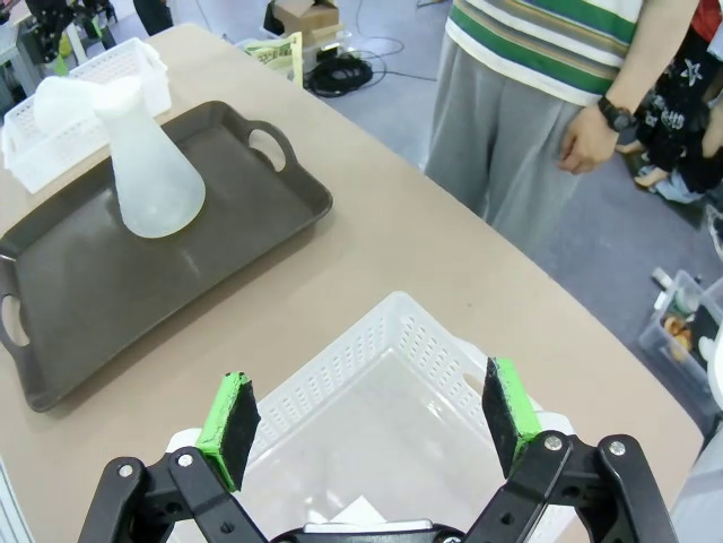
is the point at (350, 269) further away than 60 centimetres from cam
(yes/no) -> no
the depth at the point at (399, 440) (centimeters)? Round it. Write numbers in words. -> thirty-two centimetres
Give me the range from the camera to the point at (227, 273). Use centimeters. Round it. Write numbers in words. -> thirty-eight centimetres
